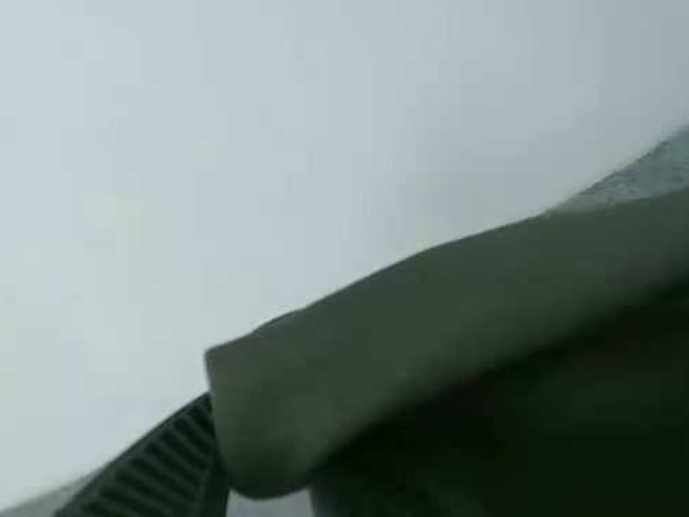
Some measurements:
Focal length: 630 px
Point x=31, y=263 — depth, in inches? 16.3 in.
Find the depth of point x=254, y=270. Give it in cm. Depth: 49.4 cm.
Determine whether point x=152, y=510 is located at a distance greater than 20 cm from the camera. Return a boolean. False
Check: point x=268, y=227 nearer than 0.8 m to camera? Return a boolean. True
